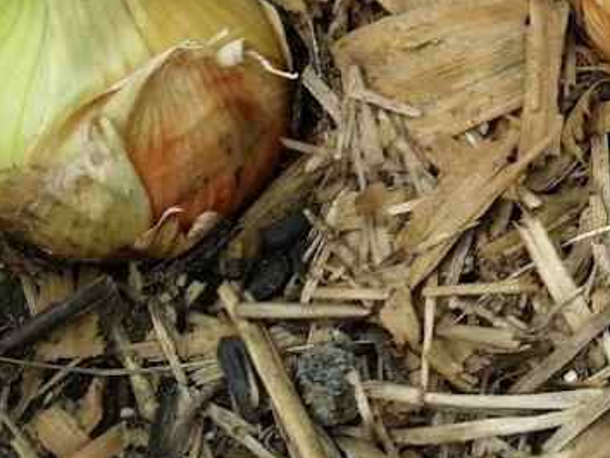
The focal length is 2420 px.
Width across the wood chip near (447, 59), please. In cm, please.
3.0
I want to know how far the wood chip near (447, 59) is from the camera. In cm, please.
54.8
